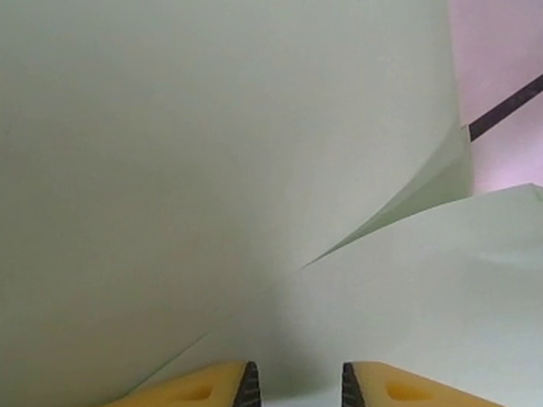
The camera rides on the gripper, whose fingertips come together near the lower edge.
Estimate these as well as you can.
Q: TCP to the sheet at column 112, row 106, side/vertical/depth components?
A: 2.3 centimeters left, 4.7 centimeters up, 0.0 centimeters forward
